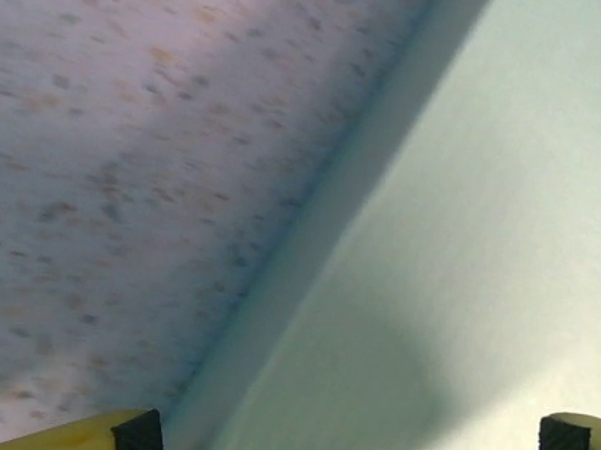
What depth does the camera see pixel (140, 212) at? 0.120 m.
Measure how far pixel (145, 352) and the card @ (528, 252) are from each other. 0.083 m.
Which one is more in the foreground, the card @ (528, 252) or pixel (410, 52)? The card @ (528, 252).
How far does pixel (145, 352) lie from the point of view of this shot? 0.122 m.
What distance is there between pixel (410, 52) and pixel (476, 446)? 0.091 m.
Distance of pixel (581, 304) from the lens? 0.112 m.
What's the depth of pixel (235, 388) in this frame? 0.097 m.
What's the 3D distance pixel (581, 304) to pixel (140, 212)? 0.094 m.
